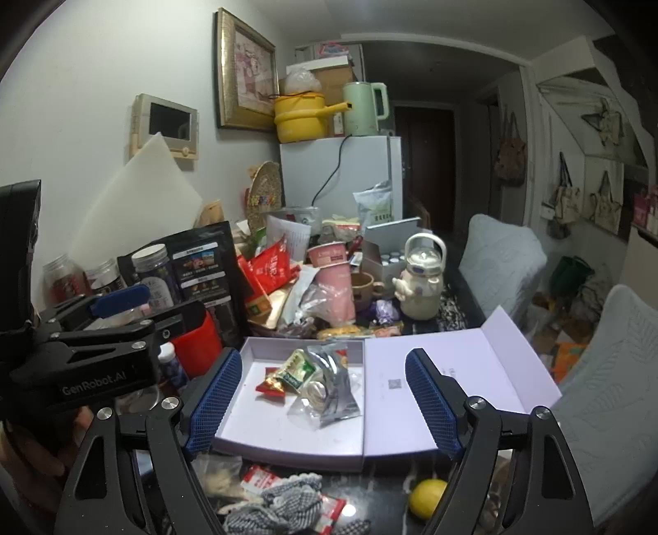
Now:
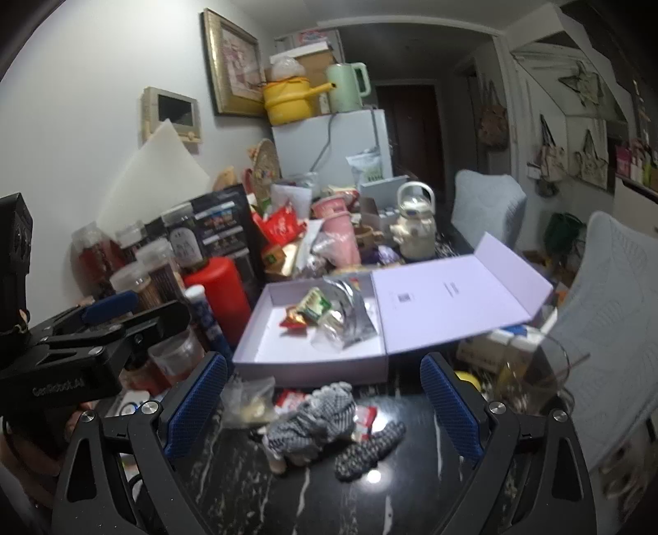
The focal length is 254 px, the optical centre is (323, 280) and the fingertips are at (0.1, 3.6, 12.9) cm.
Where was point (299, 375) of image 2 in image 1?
[269, 456]
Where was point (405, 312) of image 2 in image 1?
[393, 403]
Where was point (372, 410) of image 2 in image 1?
[340, 502]
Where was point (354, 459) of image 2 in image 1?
out of view
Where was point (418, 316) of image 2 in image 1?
[406, 411]
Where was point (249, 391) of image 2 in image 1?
[215, 466]
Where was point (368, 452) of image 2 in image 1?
out of view
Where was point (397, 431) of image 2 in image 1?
[360, 531]
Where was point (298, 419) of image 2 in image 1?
[259, 514]
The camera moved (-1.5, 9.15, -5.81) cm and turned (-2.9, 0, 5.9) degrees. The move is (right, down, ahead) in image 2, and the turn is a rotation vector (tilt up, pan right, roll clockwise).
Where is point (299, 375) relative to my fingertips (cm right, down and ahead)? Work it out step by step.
Match in image 1: (269, 456)
Lens distortion: too large to triangulate
Estimated depth ≈ 34.3 cm
Right of the camera ≈ -3.4 cm
Down from the camera ≈ 13.4 cm
Offset = (right, down, depth) - fingertips = (-3.4, 13.4, 34.3) - (0.1, 3.6, 12.9) = (-3.5, 9.8, 21.4) cm
Would the fingertips close on that exact spot? no
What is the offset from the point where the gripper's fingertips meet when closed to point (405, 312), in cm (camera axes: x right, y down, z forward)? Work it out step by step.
Match in image 1: (393, 403)
Lens distortion: too large to triangulate
Estimated depth ≈ 36.8 cm
Right of the camera ≈ 12.4 cm
Down from the camera ≈ 4.8 cm
Offset = (right, down, depth) - fingertips = (12.4, 4.8, 36.8) - (0.1, 3.6, 12.9) = (12.3, 1.2, 23.9) cm
Would the fingertips close on that exact spot? no
